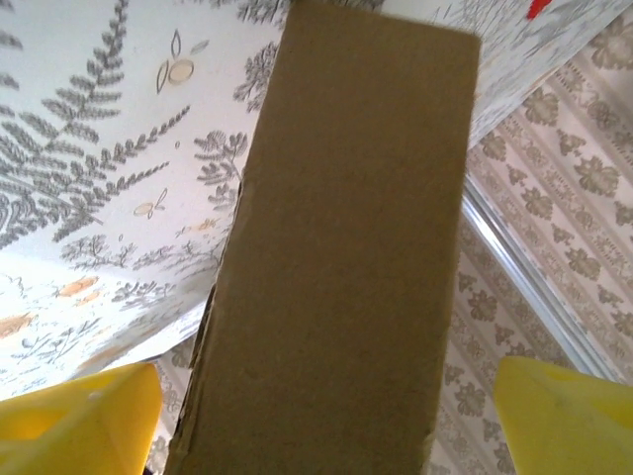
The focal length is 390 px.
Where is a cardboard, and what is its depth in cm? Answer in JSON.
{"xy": [319, 353], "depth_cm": 8.1}
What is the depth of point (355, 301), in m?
0.09
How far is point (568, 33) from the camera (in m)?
0.34
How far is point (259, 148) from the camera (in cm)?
8.8
